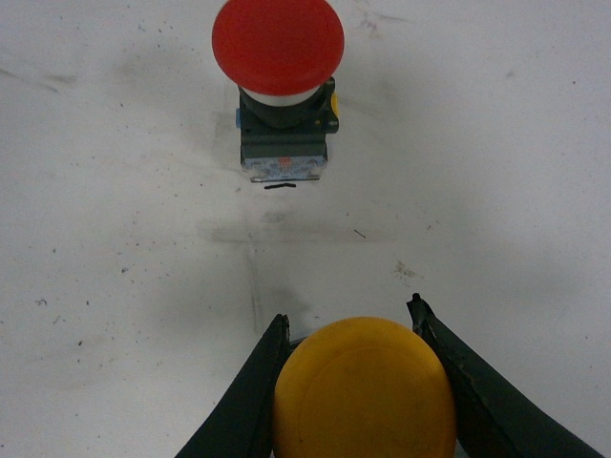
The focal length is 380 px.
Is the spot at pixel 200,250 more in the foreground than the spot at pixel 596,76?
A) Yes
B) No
A) Yes
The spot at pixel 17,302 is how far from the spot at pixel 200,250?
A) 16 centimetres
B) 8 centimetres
B) 8 centimetres
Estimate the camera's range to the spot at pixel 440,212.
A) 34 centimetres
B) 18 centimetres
B) 18 centimetres
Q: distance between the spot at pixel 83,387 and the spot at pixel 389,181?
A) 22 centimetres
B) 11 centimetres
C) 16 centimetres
C) 16 centimetres
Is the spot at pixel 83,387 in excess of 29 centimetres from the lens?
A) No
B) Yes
A) No
